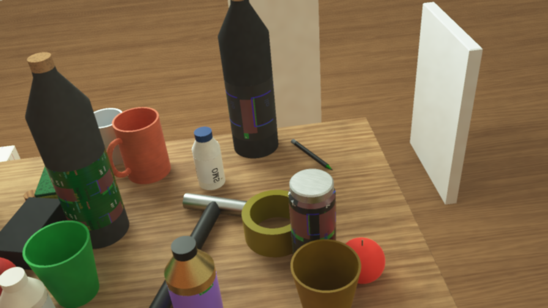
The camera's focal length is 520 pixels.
Estimate the real-world distance between the spot at pixel (297, 201) and the bottle near (191, 276). (in centimeters) Roughly is fine.
Estimated: 16 centimeters.

Measured from the camera, is the jar near (312, 207) farther than the spot at pixel (275, 7)? Return a boolean.
false

Range to the bottle near (191, 276) (centimeters)? Roughly is fine.
It's about 63 centimeters away.

